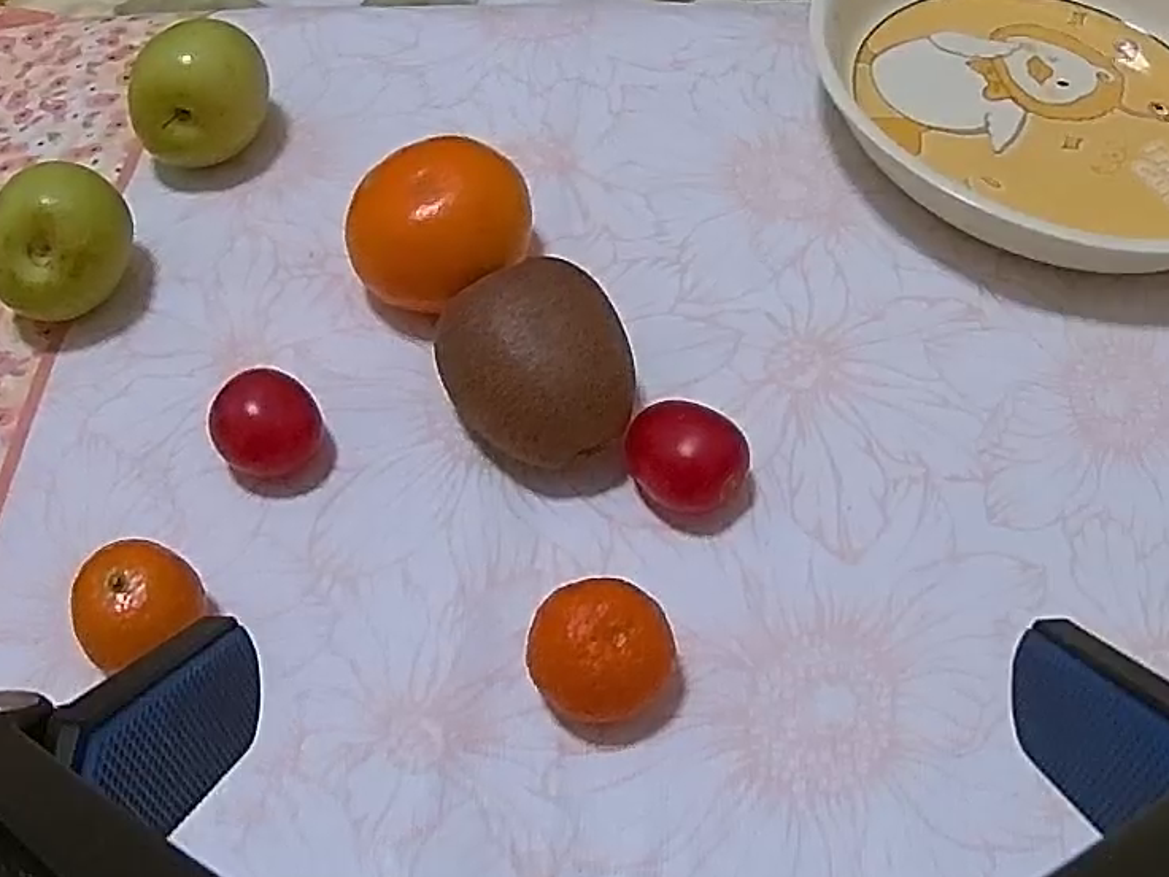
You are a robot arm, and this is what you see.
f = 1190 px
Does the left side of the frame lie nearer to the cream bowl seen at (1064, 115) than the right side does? No
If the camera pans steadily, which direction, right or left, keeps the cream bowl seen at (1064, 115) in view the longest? Right
